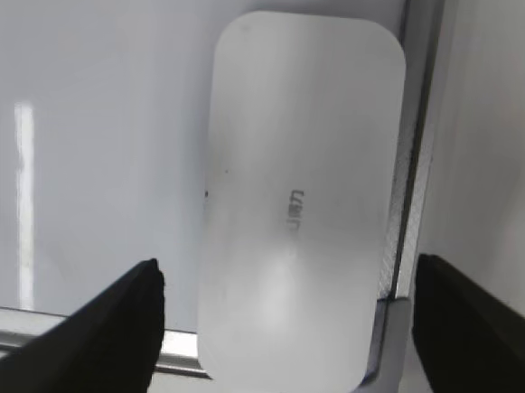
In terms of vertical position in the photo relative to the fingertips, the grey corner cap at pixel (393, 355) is further down.
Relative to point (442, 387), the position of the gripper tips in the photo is higher.
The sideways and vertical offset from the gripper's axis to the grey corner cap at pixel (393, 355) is 44 millimetres right and 61 millimetres down.
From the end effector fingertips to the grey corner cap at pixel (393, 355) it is 84 millimetres.
